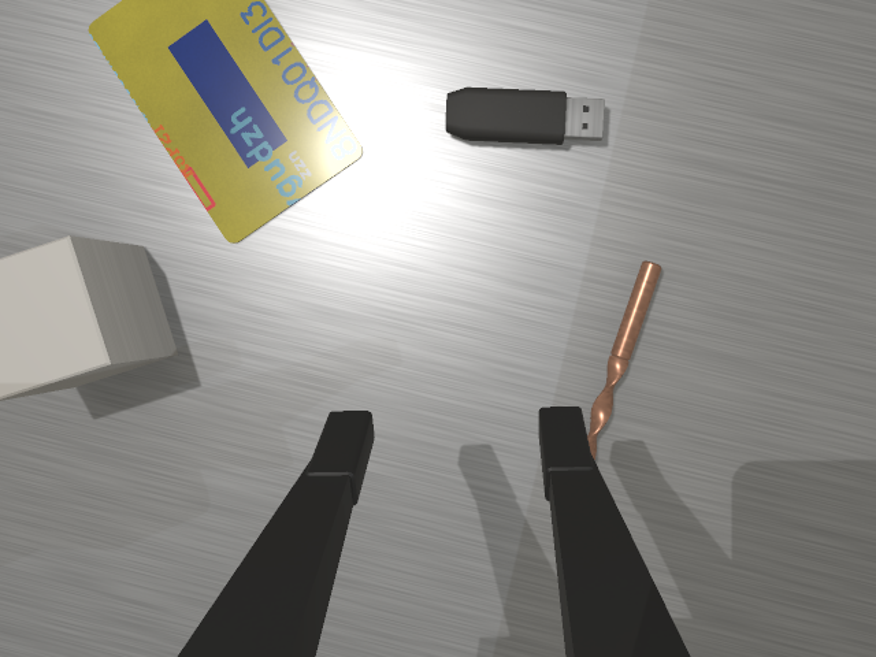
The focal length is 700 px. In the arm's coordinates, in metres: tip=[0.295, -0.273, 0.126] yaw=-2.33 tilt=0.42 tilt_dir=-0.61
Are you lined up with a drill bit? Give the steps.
Drill bit: at (623, 346)
Going straight down, the gripper lands at: (482, 386)
Gap right in the image ≈ 0.046 m
Gap up in the image ≈ 0.013 m
Image right, in the arm's axes = (cos(yaw), sin(yaw)) = (cos(-2.33), sin(-2.33)) = (-0.688, -0.725)
Image up, in the arm's axes = (-sin(yaw), cos(yaw)) = (0.725, -0.688)
Move = gap right × image right + gap up × image up = 0.046 × (-0.688, -0.725) + 0.013 × (0.725, -0.688) = (-0.022, -0.042) m
New position = tip + move = (0.295, -0.273) + (-0.022, -0.042) = (0.273, -0.315) m
Distance to move = √((-0.022)² + (-0.042)²) = 0.047 m
Lined up (within 0.02 m)? 0.047 ≥ 0.02, so no
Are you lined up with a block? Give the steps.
Block: at (62, 316)
Going straight down, the gripper lands at: (482, 386)
Gap right in the image ≈ -0.113 m
Gap up in the image ≈ 0.025 m
Image right, in the arm's axes = (cos(yaw), sin(yaw)) = (cos(-2.33), sin(-2.33)) = (-0.688, -0.725)
Image up, in the arm's axes = (-sin(yaw), cos(yaw)) = (0.725, -0.688)
Move = gap right × image right + gap up × image up = -0.113 × (-0.688, -0.725) + 0.025 × (0.725, -0.688) = (0.096, 0.065) m
New position = tip + move = (0.295, -0.273) + (0.096, 0.065) = (0.391, -0.208) m
Distance to move = √(0.096² + 0.065²) = 0.116 m
Lined up (within 0.02 m)? 0.116 ≥ 0.02, so no
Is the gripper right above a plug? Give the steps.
Plug: at (523, 115)
Going straight down, the gripper lands at: (482, 386)
Gap right in the image ≈ 0.015 m
Gap up in the image ≈ 0.084 m
Image right, in the arm's axes = (cos(yaw), sin(yaw)) = (cos(-2.33), sin(-2.33)) = (-0.688, -0.725)
Image up, in the arm's axes = (-sin(yaw), cos(yaw)) = (0.725, -0.688)
Move = gap right × image right + gap up × image up = 0.015 × (-0.688, -0.725) + 0.084 × (0.725, -0.688) = (0.051, -0.069) m
New position = tip + move = (0.295, -0.273) + (0.051, -0.069) = (0.346, -0.342) m
Distance to move = √(0.051² + (-0.069)²) = 0.086 m
Lined up (within 0.02 m)? 0.086 ≥ 0.02, so no
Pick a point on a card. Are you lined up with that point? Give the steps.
Card: at (227, 103)
Going straight down, the gripper lands at: (482, 386)
Gap right in the image ≈ -0.081 m
Gap up in the image ≈ 0.093 m
Image right, in the arm's axes = (cos(yaw), sin(yaw)) = (cos(-2.33), sin(-2.33)) = (-0.688, -0.725)
Image up, in the arm's axes = (-sin(yaw), cos(yaw)) = (0.725, -0.688)
Move = gap right × image right + gap up × image up = -0.081 × (-0.688, -0.725) + 0.093 × (0.725, -0.688) = (0.123, -0.005) m
New position = tip + move = (0.295, -0.273) + (0.123, -0.005) = (0.418, -0.278) m
Distance to move = √(0.123² + (-0.005)²) = 0.123 m
Lined up (within 0.02 m)? 0.123 ≥ 0.02, so no
